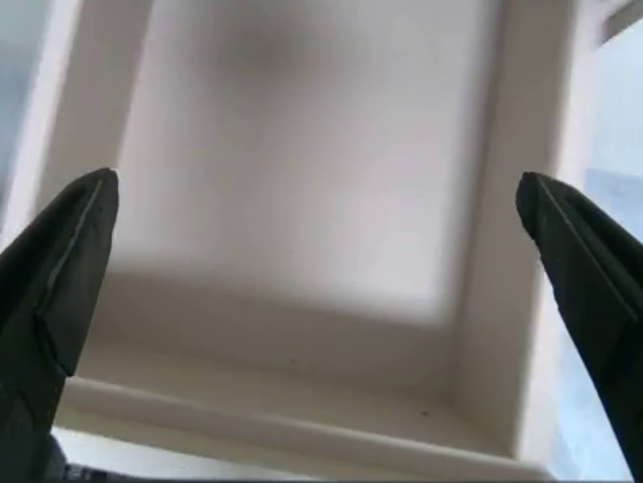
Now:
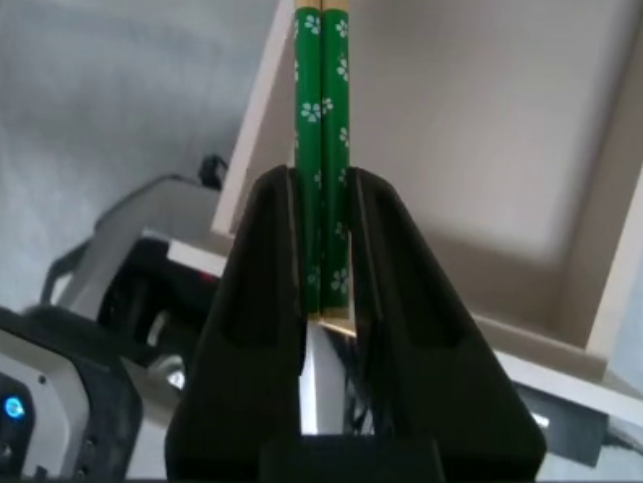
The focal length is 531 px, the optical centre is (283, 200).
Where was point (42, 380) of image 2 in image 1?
out of view
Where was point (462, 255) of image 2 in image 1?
[338, 323]
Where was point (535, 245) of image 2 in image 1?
[422, 304]
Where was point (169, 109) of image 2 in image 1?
out of view
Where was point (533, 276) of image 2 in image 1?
[423, 340]
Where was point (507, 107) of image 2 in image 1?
[370, 136]
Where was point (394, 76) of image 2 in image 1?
[230, 106]
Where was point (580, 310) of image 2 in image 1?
[492, 388]
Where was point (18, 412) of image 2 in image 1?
out of view
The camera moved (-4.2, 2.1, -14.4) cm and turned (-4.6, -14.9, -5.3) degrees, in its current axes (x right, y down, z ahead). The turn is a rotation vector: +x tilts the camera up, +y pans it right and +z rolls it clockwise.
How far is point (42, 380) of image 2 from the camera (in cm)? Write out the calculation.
In image 1: out of view, so can't triangulate
Depth ~ 41.3 cm
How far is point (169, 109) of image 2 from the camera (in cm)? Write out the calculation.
In image 1: out of view, so can't triangulate
Depth ~ 107.6 cm
